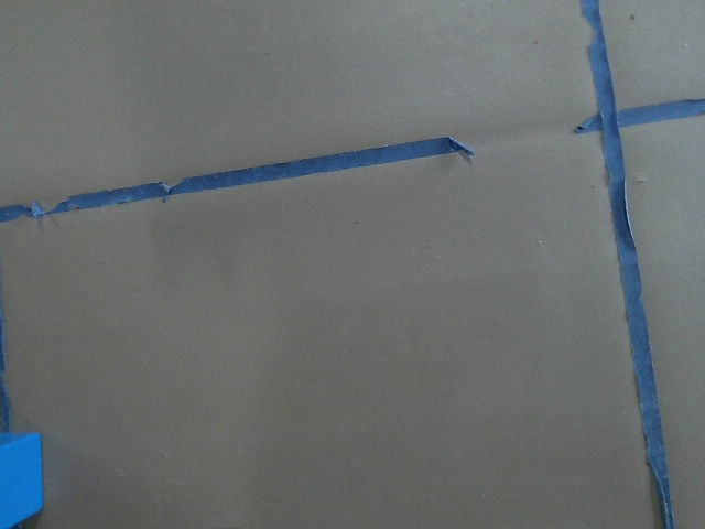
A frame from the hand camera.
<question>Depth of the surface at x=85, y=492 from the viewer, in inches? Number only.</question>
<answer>12.8</answer>
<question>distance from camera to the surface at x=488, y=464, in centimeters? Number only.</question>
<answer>29.4</answer>
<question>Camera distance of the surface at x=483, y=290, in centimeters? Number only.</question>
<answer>29.8</answer>
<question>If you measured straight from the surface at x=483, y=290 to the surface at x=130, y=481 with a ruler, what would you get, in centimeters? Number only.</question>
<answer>25.0</answer>
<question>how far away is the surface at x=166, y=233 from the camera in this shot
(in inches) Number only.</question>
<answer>12.8</answer>
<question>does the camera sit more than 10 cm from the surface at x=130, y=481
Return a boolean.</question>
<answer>True</answer>
